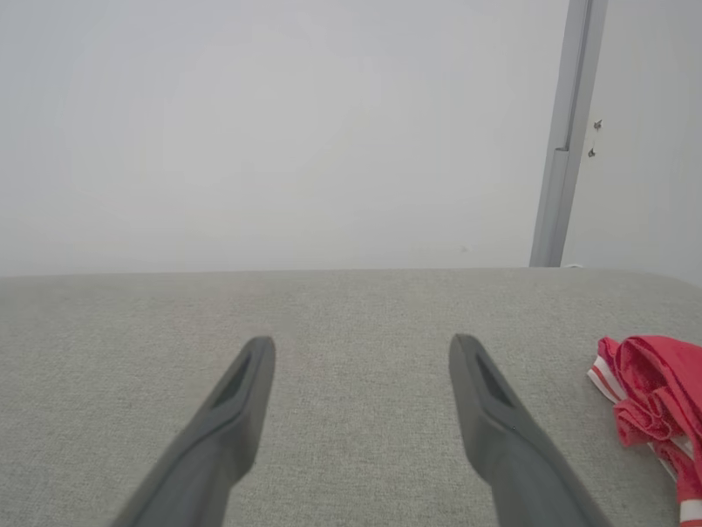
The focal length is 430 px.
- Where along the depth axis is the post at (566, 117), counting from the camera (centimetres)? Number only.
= 62.0
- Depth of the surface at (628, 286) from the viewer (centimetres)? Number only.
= 43.3
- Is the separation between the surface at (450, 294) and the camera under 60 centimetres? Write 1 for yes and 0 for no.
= 1
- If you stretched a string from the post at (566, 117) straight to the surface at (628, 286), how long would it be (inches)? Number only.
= 11.9
